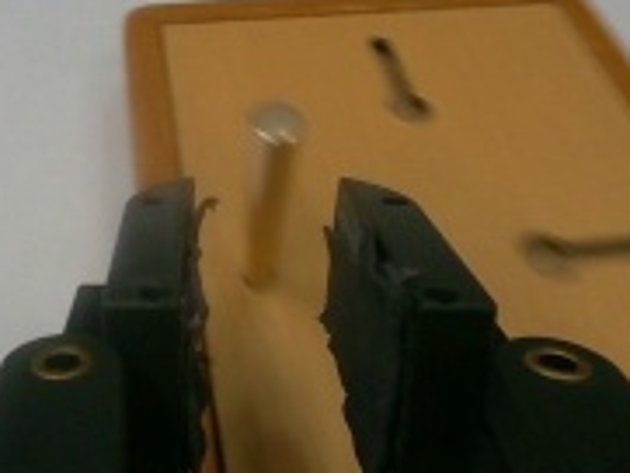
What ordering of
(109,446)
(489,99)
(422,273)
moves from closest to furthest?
(109,446), (422,273), (489,99)

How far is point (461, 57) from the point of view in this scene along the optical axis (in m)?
0.19

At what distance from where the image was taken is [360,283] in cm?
9.1

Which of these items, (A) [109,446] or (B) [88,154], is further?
(B) [88,154]

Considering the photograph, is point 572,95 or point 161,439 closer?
point 161,439

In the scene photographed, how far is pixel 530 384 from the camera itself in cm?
7.3

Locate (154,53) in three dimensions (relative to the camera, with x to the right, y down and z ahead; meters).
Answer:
(-0.038, -0.044, 0.176)

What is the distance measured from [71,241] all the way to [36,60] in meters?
0.06

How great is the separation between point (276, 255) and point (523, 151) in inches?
2.58

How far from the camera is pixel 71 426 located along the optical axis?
6.3 centimetres

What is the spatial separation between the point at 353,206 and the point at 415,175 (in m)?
0.07

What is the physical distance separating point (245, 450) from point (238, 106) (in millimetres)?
79

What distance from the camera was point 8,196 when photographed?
17.0 cm

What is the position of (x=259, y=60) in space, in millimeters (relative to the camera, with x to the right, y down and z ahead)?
(-14, -42, 179)

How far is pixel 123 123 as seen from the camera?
0.19 m

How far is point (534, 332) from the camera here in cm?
14.3

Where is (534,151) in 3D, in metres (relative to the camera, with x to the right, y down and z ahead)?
(0.046, -0.018, 0.171)

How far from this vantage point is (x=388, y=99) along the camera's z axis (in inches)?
6.94

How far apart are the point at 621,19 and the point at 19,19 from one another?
0.18 metres

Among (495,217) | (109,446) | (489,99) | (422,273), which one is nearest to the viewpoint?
(109,446)

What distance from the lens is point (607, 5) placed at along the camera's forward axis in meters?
0.24

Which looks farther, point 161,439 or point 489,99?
point 489,99

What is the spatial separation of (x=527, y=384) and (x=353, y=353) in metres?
0.02
